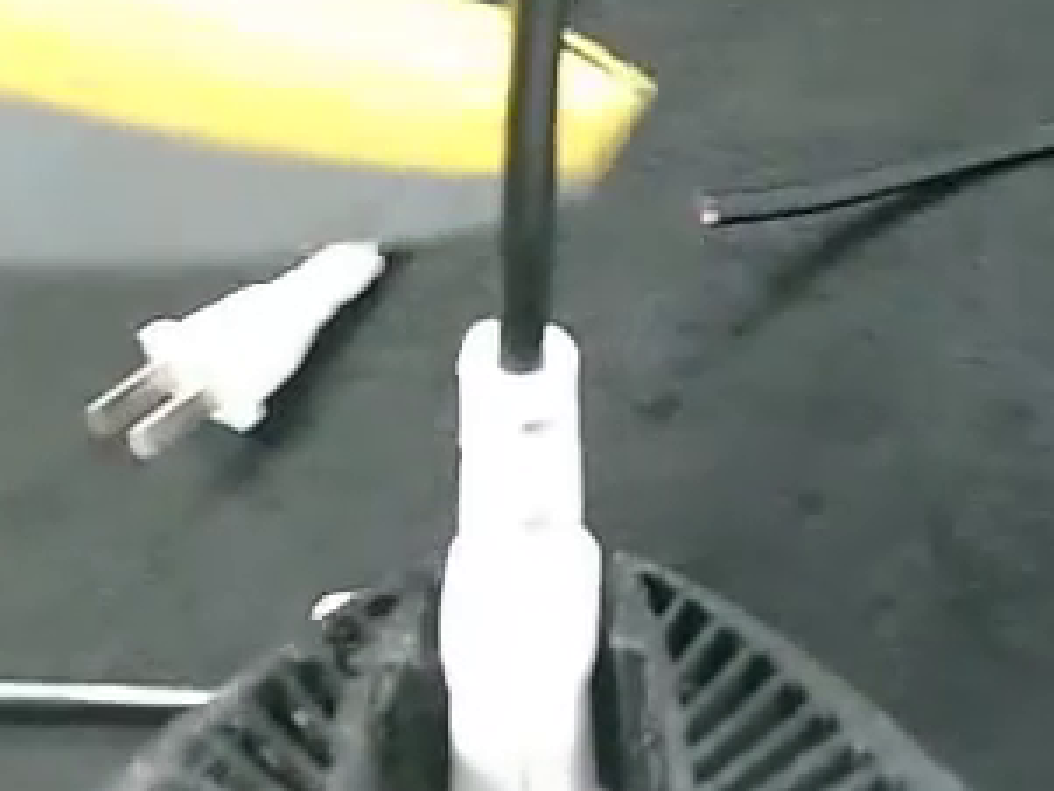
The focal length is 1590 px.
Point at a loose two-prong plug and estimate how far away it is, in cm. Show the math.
Position in the image: (229, 372)
Edges: (219, 300), (267, 409)
Apparent span = √((267 - 219)² + (409 - 300)²) = 119 px
Actual span ≈ 1.9 cm
Distance = focal length × actual span / apparent span = 1590 × 1.9 / 119 = 25.4 cm
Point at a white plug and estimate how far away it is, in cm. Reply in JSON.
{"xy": [516, 491], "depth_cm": 11.8}
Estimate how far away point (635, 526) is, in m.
0.241
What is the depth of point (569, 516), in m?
0.121
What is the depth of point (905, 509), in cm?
24.2
